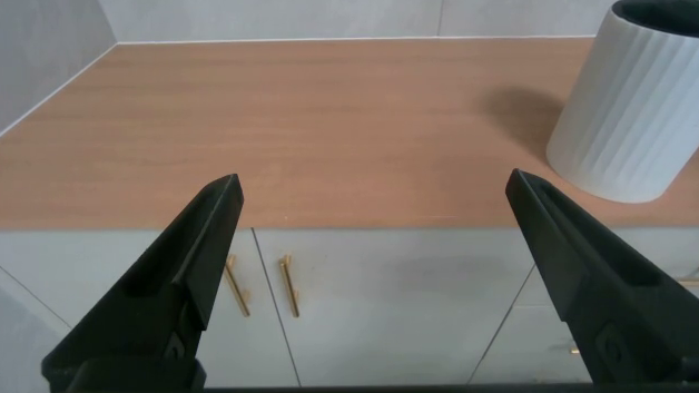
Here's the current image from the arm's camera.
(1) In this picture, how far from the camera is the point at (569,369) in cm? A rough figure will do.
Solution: The camera's distance to the point at (569,369) comes out to 89 centimeters.
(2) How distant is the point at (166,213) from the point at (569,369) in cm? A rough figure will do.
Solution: The point at (569,369) and the point at (166,213) sit about 100 centimeters from each other.
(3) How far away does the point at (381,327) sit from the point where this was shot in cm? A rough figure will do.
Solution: The scene depth at the point at (381,327) is 70 centimeters.
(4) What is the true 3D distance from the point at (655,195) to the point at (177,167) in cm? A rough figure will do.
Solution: As the crow flies, the point at (655,195) to the point at (177,167) is 65 centimeters.
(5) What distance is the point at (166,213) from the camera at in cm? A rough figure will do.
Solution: The point at (166,213) is at a depth of 46 centimeters.
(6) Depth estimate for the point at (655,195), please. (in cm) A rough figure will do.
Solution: From where the picture was taken, the point at (655,195) is about 45 centimeters away.
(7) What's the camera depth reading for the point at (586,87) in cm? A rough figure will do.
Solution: The distance from the camera to the point at (586,87) is 43 centimeters.
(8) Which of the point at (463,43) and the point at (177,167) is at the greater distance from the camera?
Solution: Between the point at (177,167) and the point at (463,43), the one that lies farther from the camera is the point at (463,43).
